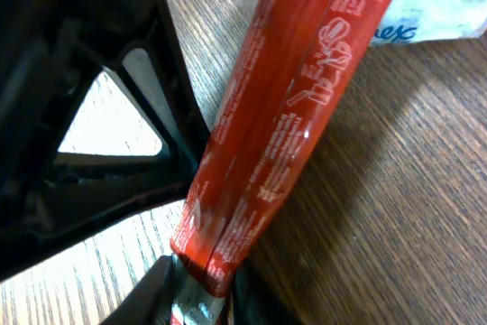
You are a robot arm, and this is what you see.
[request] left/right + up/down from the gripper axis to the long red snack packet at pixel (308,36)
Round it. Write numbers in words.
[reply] Right: two centimetres, up: seven centimetres.
